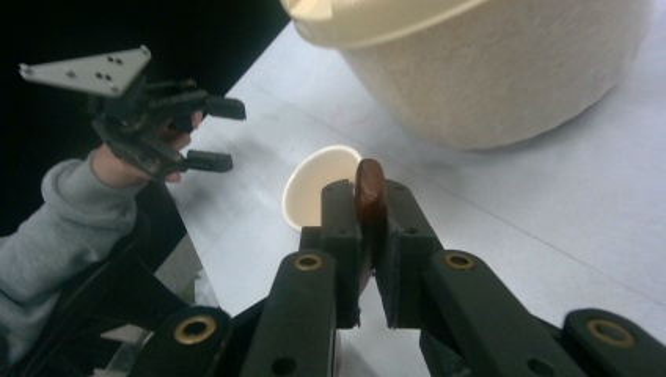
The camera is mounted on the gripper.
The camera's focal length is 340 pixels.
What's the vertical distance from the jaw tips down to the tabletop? ~5.0 in
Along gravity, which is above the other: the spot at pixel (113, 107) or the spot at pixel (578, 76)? the spot at pixel (113, 107)
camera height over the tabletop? ~8.3 in
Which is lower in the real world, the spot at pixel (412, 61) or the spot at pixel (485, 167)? the spot at pixel (485, 167)
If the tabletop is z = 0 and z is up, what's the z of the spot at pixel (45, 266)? ~3.4 in
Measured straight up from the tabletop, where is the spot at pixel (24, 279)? ~3.7 in
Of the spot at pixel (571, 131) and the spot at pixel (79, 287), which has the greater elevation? the spot at pixel (79, 287)
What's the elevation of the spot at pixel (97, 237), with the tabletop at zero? ~2.5 in
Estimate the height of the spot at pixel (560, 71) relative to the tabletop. ~2.5 in
